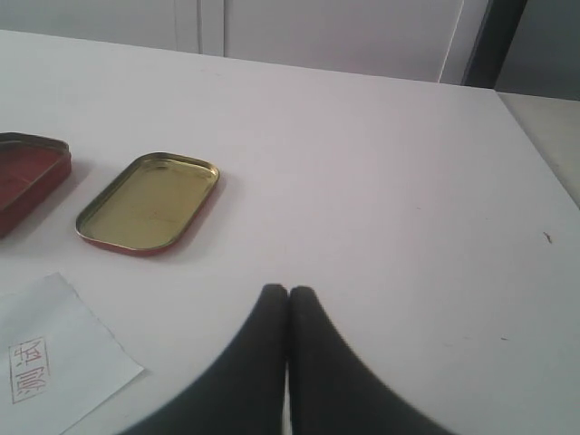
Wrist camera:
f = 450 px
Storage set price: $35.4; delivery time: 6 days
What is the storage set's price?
The storage set costs $35.4.
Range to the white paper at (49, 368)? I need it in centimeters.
27.6 centimetres
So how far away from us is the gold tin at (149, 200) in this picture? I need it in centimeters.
40.5 centimetres
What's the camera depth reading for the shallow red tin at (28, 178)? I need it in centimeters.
39.6 centimetres
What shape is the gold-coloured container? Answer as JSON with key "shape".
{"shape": "rounded rectangle"}
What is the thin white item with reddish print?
It is a piece of paper.
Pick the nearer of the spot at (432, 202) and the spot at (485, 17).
the spot at (432, 202)
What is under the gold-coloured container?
A white table
